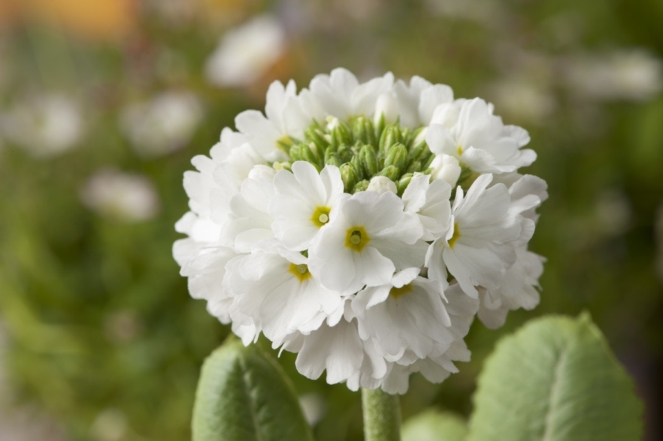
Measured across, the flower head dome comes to 2.4 inches.
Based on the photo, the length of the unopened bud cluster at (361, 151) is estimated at 1.1 inches.
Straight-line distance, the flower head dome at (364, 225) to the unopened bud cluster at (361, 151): 0.8 inches.
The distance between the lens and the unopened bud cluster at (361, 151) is 7.5 inches.
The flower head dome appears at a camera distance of 6.9 inches.
